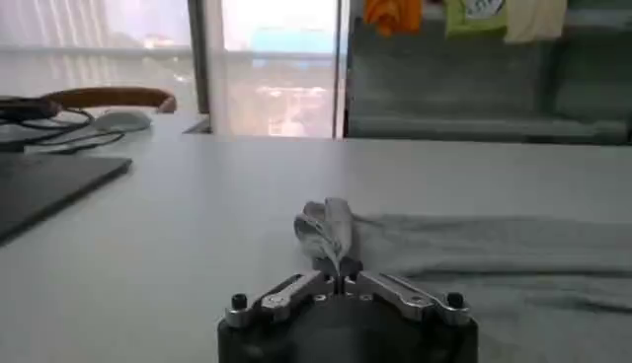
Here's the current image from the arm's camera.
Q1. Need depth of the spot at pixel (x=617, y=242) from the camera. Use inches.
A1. It's roughly 11.5 inches from the lens.

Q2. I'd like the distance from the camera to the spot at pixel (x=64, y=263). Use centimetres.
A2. Estimated at 24.3 centimetres.

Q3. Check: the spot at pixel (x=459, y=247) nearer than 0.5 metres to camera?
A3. Yes

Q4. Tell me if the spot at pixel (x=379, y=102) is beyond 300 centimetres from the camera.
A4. No

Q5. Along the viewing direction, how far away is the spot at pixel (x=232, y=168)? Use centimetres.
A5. The spot at pixel (x=232, y=168) sits about 45.4 centimetres away.

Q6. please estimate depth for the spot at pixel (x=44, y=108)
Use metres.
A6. The depth is 0.689 metres.

